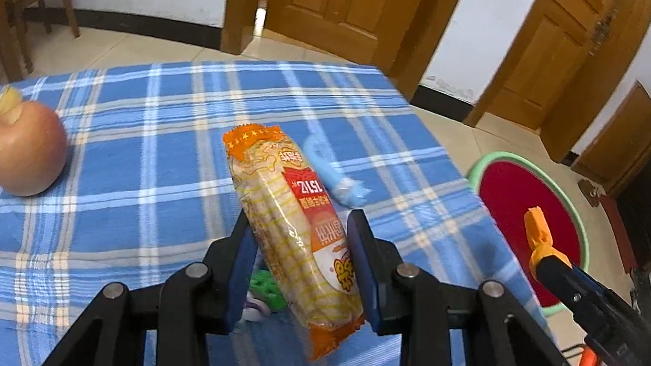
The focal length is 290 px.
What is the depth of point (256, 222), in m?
0.102
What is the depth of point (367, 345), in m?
0.143
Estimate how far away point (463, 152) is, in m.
1.240
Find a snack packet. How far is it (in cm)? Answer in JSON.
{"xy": [298, 228], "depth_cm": 9.5}
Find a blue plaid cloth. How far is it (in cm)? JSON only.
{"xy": [138, 203], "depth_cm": 17.5}
